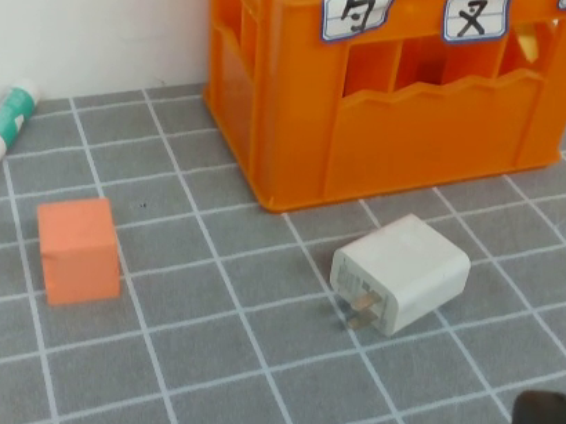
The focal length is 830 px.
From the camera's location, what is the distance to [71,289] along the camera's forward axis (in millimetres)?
417

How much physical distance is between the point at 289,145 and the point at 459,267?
0.373ft

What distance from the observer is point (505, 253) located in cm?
49.0

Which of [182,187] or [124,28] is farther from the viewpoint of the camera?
[124,28]

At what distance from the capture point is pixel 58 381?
1.255ft

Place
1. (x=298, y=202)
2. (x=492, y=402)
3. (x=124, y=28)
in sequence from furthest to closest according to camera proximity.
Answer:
(x=124, y=28)
(x=298, y=202)
(x=492, y=402)

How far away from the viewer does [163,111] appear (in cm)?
57.3

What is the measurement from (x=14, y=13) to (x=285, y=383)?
0.299m

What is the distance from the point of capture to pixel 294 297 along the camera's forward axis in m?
0.441

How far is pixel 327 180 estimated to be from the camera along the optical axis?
1.603 ft

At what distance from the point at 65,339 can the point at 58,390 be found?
3.2 cm

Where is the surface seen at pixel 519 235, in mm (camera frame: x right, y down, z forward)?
(140, 14, 503)

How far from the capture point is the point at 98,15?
0.546 m

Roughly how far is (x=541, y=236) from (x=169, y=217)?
0.221m

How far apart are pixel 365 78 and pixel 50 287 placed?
202mm

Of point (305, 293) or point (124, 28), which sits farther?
point (124, 28)

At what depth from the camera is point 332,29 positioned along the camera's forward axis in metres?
0.418

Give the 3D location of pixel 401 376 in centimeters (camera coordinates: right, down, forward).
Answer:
(5.7, 8.0, 40.5)

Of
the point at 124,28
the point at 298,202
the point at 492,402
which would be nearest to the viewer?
the point at 492,402

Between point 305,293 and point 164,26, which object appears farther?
point 164,26

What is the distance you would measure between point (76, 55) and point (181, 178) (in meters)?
0.121

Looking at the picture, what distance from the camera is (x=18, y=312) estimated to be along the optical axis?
41.4 cm

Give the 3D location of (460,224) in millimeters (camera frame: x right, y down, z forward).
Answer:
(106, 8, 506)
